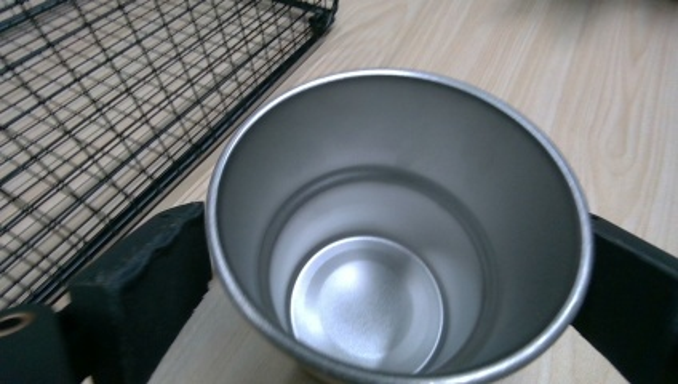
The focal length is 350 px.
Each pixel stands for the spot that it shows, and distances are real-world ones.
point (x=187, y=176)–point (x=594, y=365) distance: 8 in
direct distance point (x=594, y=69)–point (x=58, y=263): 13 in
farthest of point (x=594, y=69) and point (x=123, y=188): point (x=594, y=69)
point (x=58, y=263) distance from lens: 6 in
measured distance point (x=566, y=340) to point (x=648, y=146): 5 in
